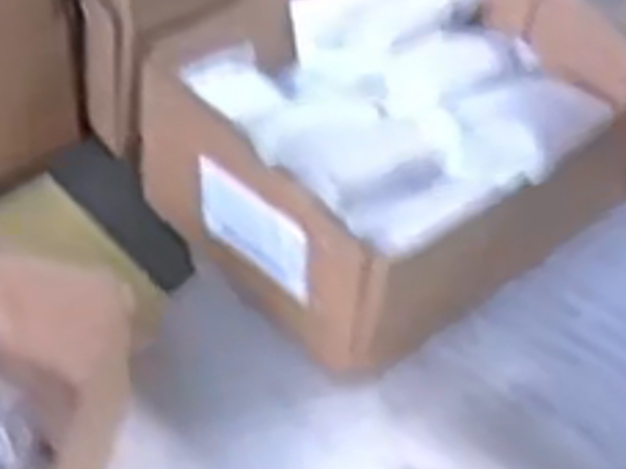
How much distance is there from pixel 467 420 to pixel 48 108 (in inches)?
9.64

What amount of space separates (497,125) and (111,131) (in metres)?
0.182

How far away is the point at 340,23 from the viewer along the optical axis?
78.5cm

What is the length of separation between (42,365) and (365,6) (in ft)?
0.819

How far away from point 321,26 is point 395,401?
7.48 inches

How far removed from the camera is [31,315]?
655 mm

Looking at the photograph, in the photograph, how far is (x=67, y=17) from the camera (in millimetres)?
740

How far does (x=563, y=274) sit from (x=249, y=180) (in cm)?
16.5

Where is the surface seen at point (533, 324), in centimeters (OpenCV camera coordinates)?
(10.1, 4.1, 74.5)

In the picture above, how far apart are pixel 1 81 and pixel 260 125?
12.0 cm

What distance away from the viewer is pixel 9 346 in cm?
66.4

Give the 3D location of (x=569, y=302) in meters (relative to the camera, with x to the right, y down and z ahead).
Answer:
(0.119, 0.031, 0.753)

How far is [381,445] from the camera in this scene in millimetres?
694

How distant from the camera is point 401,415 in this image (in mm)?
704

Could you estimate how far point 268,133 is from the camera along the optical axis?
2.421ft

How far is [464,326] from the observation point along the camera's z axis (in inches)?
29.17

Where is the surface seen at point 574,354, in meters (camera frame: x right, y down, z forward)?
(0.119, 0.055, 0.737)

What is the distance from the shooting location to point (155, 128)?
733 millimetres
